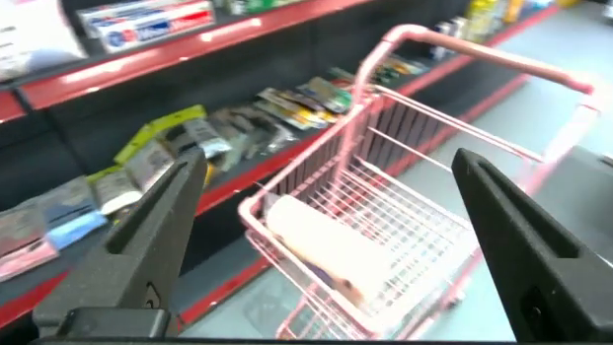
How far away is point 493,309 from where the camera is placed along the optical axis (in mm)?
1219

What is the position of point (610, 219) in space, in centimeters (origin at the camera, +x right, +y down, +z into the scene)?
(138.6, 21.4, 152.2)

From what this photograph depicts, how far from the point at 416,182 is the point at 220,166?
1.104 meters

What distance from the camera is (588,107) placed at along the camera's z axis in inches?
20.71

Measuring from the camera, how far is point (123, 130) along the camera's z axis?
0.952 meters

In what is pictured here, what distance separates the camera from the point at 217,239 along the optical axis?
1.230 metres

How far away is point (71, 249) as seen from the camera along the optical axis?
0.784m

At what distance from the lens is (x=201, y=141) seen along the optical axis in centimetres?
89.3

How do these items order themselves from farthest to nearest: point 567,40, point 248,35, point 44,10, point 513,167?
1. point 567,40
2. point 513,167
3. point 248,35
4. point 44,10

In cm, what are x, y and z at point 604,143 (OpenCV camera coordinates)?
(168.8, -16.6, 188.8)

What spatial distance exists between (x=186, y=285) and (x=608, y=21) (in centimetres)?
404.9

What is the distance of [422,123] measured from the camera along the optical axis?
169.8 cm

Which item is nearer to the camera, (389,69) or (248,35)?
(248,35)

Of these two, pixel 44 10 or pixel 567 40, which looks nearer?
pixel 44 10

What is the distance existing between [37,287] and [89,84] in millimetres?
506

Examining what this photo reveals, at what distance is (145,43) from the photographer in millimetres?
607

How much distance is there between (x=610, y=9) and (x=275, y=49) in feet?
10.870
